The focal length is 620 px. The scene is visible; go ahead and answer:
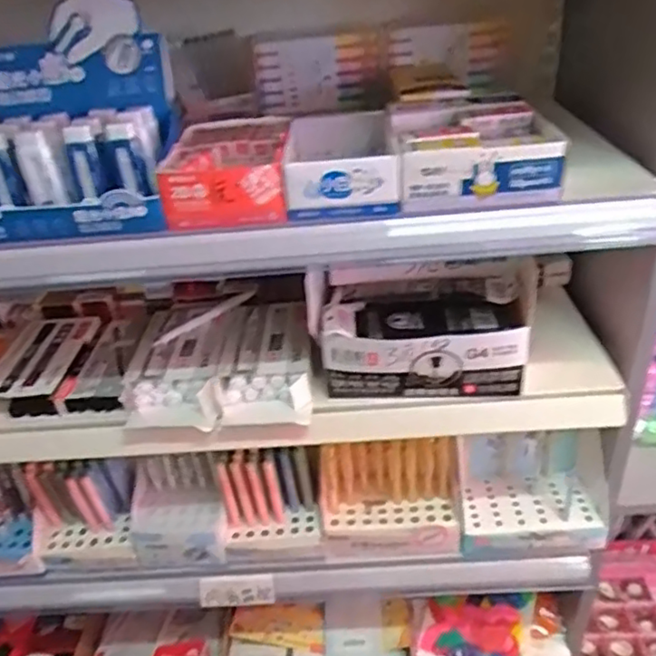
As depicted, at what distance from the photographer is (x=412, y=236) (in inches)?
20.50

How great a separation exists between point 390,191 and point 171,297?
38.3cm

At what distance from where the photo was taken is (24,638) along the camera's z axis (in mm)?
988

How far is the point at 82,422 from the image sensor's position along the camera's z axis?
643mm

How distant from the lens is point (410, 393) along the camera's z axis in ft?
2.008

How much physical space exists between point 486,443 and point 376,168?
42.8cm

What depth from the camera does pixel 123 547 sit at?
75.3 centimetres

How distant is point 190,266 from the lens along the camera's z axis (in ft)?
1.706

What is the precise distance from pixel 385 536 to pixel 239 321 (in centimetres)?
30.5

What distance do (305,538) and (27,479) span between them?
1.104ft

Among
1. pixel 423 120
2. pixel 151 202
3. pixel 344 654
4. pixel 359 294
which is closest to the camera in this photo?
pixel 151 202

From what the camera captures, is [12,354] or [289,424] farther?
[12,354]

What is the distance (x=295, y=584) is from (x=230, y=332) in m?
0.325

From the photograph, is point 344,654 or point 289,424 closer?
point 289,424

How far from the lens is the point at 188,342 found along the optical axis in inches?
26.27

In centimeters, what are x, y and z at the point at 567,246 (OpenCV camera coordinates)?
(20.3, -6.9, 52.6)

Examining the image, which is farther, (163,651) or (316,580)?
(163,651)

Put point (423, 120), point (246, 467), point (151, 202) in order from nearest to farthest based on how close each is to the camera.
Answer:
point (151, 202), point (423, 120), point (246, 467)

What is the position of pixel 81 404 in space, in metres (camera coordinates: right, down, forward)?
(-0.253, 0.079, 0.639)

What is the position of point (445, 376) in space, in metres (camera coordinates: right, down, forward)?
(0.112, 0.046, 0.594)

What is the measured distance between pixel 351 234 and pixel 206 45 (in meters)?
0.327

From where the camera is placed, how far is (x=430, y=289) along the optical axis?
0.611 metres

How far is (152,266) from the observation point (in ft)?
1.674
